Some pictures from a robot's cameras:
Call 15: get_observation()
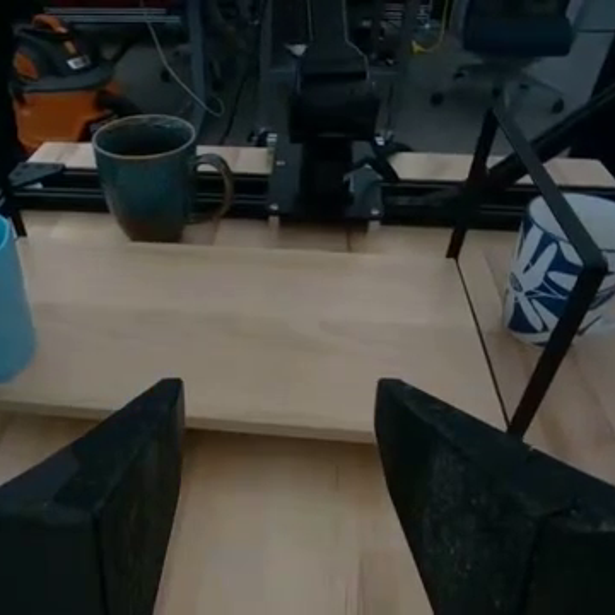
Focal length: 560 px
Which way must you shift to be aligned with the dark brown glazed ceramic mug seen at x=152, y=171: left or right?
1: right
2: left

2

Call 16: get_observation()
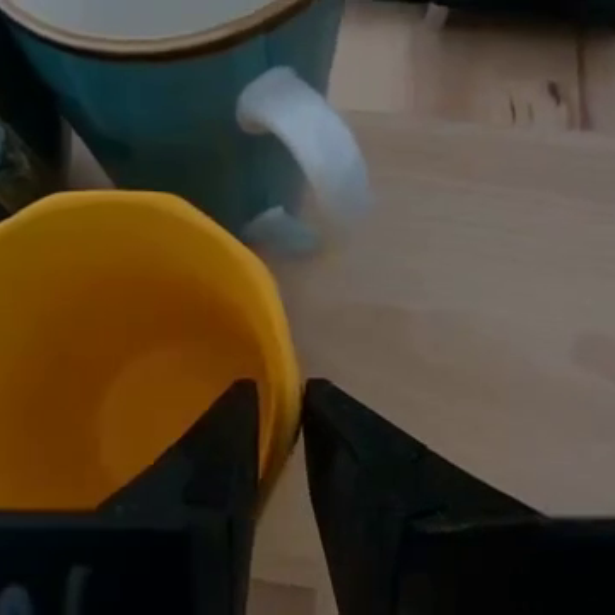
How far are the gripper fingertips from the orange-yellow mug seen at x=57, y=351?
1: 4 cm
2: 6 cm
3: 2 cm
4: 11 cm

2

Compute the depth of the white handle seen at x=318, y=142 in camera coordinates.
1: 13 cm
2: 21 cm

1

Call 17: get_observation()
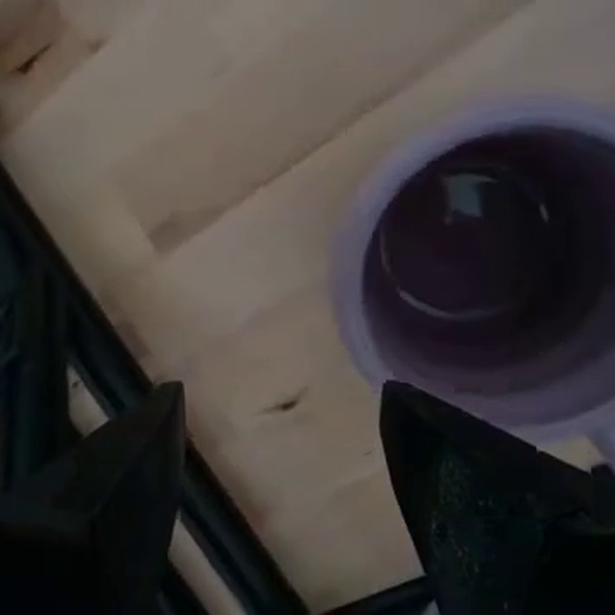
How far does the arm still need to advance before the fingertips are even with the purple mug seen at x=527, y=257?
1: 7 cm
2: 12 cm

2

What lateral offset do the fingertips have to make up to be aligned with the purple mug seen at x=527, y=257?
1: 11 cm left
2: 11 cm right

2

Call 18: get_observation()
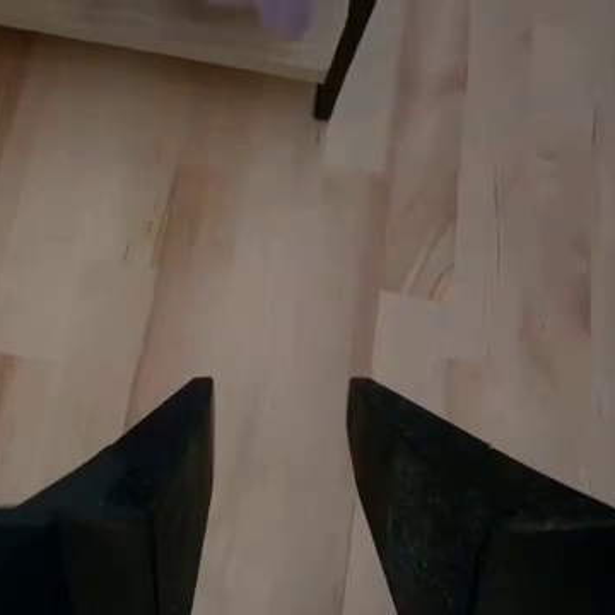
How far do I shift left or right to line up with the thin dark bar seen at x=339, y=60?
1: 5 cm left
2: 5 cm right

2

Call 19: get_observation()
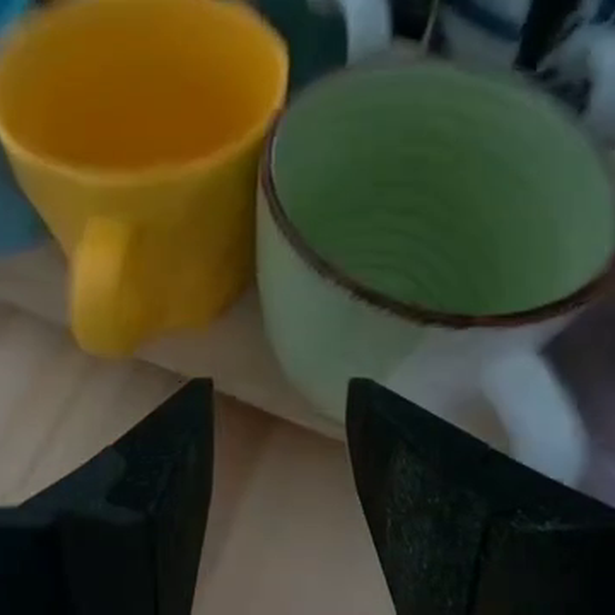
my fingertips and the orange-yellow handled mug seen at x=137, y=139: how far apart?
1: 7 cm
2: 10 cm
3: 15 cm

3

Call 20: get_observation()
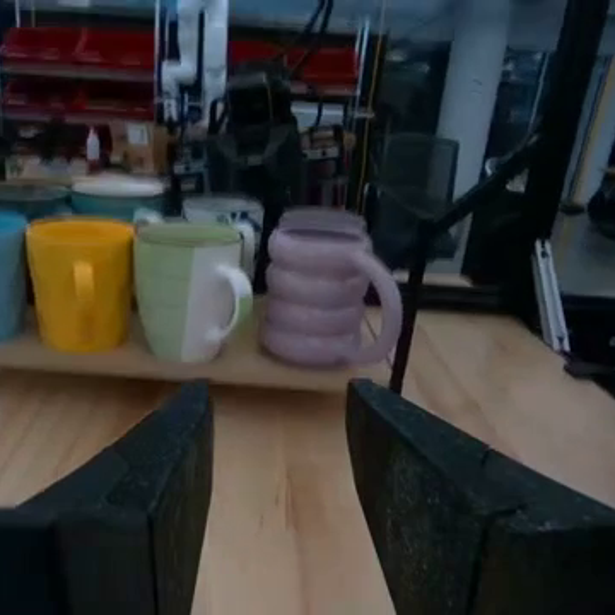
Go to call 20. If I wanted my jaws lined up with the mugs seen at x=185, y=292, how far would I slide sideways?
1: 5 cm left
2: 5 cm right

1

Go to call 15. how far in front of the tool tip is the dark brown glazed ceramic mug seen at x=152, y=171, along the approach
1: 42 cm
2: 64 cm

1

